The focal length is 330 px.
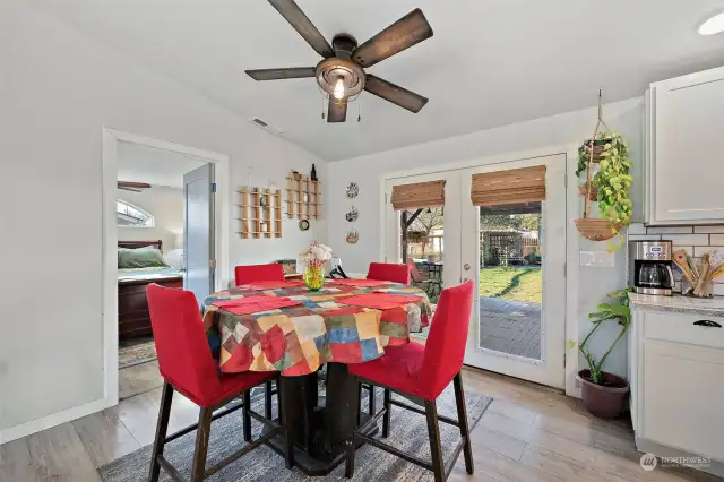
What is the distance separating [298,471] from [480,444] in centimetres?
111

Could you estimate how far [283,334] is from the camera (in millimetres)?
1461

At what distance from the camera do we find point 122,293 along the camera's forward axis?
13.0 ft

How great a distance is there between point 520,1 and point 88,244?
3.28 m

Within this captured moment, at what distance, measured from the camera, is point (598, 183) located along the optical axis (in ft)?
7.64

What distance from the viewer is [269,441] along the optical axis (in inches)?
79.3

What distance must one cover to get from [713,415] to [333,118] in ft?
9.00

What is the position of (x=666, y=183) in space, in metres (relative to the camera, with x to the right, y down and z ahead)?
(1.92, -0.36, 2.07)

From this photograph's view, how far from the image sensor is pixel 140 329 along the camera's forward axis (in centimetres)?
414

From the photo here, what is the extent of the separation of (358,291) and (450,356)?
76cm

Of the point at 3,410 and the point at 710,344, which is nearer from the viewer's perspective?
the point at 710,344

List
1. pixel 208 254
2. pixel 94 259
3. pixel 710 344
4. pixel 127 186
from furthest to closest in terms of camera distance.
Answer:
pixel 127 186 → pixel 208 254 → pixel 94 259 → pixel 710 344

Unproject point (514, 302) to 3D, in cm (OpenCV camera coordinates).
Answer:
(139, 56, 300)

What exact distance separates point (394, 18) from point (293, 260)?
8.89 ft

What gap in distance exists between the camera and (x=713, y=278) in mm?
2100

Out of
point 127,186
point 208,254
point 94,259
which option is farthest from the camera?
point 127,186

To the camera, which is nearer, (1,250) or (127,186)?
(1,250)

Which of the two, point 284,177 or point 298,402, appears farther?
point 284,177

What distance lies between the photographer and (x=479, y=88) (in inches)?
99.3

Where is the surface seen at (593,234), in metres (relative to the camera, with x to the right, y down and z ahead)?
(1.67, -0.04, 2.37)

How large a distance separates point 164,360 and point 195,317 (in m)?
0.39

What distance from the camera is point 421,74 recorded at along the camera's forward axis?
2.44 m

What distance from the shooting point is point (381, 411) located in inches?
75.9
